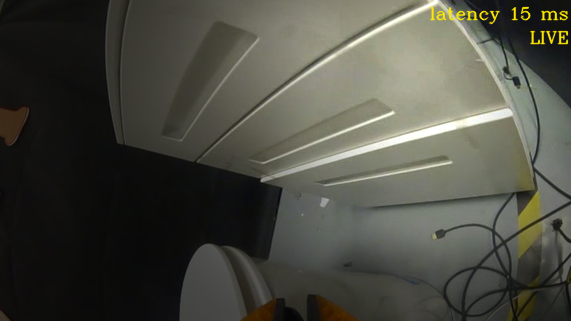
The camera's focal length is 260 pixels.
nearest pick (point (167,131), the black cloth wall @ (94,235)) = Point (167,131)
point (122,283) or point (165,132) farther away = Point (122,283)
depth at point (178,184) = 89 cm
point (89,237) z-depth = 69 cm
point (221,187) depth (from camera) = 99 cm
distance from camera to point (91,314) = 62 cm
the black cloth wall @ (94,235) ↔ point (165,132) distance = 73 cm
